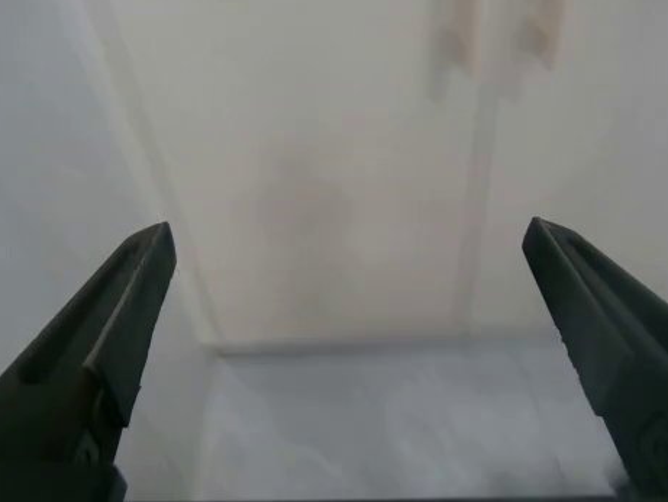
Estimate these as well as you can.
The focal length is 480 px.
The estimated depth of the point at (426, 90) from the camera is 50cm.
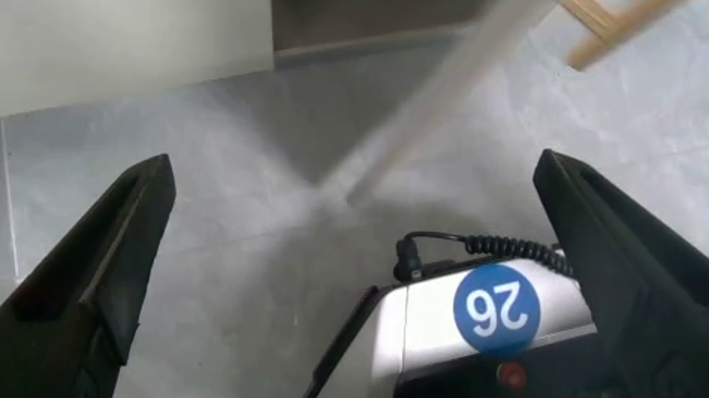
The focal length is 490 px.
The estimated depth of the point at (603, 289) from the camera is 11cm.
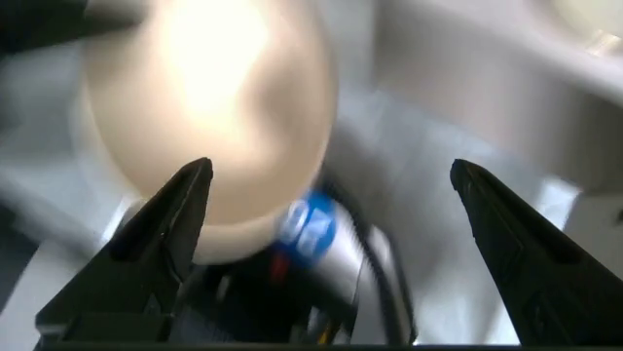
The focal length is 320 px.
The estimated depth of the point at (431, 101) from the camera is 53cm.
